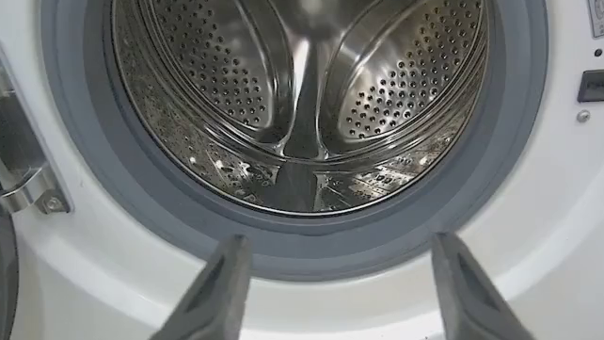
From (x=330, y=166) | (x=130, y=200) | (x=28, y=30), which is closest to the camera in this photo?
(x=28, y=30)

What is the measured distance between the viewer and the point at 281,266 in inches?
16.04

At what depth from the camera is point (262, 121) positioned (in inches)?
22.58

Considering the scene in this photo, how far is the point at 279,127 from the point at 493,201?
29.0 cm

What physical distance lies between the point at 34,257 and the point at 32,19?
0.192m

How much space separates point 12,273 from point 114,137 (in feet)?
0.416

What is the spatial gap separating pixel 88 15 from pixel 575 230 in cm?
38.5

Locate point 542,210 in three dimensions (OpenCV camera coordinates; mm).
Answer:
(195, 32, 354)

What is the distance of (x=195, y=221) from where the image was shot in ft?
1.341

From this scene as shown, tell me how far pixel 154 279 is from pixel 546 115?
0.355 meters

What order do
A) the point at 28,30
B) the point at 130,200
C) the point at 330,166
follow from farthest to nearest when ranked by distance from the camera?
the point at 330,166, the point at 130,200, the point at 28,30

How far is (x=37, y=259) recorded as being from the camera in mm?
396

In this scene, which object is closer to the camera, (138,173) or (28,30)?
(28,30)

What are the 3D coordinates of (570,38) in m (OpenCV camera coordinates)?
(0.174, -0.086, 0.290)

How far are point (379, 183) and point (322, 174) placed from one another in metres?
0.077

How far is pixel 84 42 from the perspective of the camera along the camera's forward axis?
1.070ft

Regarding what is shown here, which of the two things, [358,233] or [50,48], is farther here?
[358,233]

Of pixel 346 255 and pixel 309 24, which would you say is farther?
pixel 309 24

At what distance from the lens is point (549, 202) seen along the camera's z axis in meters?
0.349

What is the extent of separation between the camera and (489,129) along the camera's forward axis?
0.335 metres

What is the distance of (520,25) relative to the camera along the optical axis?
0.287 meters

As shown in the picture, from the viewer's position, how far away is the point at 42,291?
16.25 inches

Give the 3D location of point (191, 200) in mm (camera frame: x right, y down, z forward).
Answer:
(-103, 29, 439)
